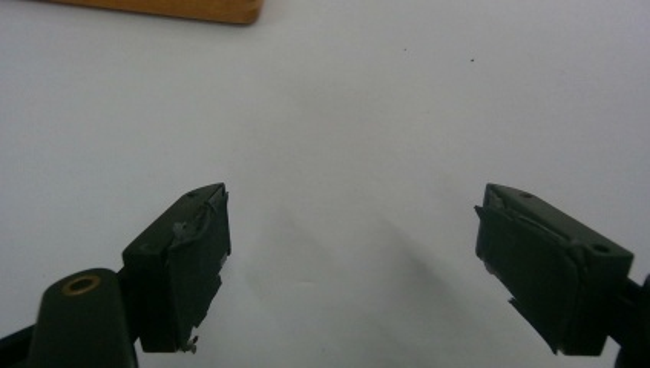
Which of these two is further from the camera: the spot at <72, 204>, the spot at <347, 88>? the spot at <347, 88>
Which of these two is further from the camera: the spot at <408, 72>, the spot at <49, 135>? the spot at <408, 72>
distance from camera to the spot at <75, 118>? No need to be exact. roughly 13 centimeters
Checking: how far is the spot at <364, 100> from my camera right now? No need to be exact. roughly 15 centimeters
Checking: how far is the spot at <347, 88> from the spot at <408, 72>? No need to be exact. roughly 3 centimeters
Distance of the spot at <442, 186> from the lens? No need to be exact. roughly 14 centimeters
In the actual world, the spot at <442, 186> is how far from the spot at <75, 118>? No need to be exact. roughly 15 centimeters
